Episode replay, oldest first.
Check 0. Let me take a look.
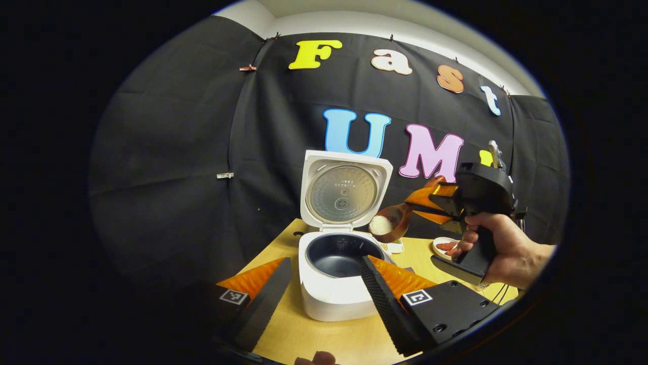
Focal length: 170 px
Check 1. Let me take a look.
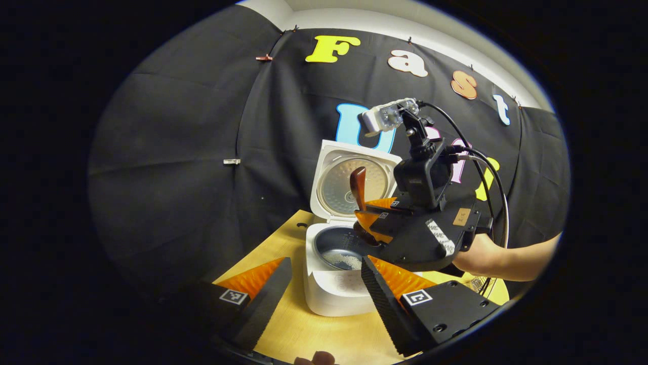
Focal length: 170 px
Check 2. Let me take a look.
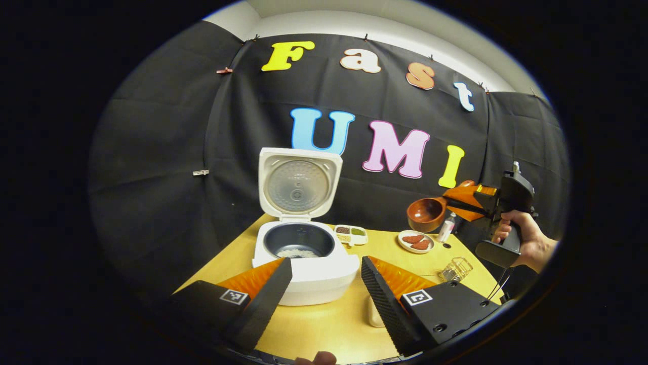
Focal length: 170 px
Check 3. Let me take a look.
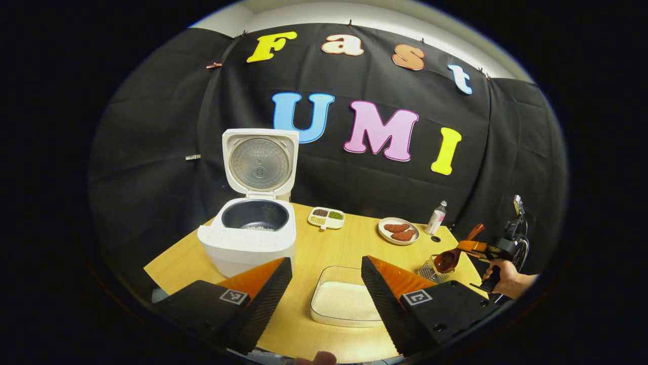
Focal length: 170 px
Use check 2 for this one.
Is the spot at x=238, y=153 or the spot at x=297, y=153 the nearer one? spot at x=297, y=153
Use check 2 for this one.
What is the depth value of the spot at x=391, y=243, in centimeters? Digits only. 67.9
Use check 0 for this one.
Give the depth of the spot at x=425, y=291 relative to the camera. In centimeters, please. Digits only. 6.2
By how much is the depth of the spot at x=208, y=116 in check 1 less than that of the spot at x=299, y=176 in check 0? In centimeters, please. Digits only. 28.9
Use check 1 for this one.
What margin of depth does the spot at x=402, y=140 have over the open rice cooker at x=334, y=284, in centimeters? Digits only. 47.9
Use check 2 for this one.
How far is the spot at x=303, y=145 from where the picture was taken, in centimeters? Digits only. 78.8
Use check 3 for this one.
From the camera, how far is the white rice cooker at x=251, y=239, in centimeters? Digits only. 29.8
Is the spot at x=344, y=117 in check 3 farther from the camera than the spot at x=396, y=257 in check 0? Yes.
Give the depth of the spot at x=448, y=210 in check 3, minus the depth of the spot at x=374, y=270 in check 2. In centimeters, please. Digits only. 65.6
